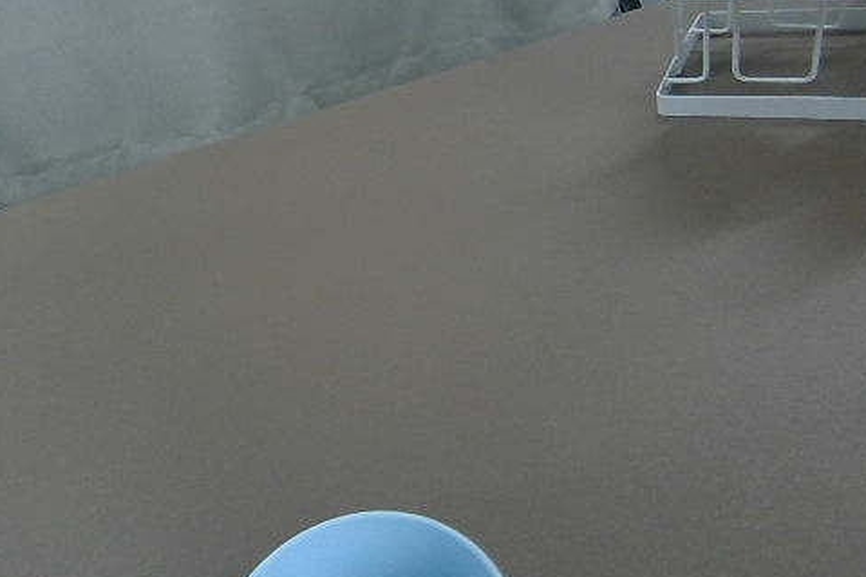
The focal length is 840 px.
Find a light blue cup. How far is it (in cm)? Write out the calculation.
Location: (380, 563)
Edges: (259, 565), (494, 565)
Size in the image = 494 - 259 = 235 px
True size ≈ 5.8 cm
Distance = focal length * true size / size in the image = 840 * 5.8 / 235 = 20.7 cm
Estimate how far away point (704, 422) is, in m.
0.327
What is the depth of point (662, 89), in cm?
54.0
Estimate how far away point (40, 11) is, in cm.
116.4
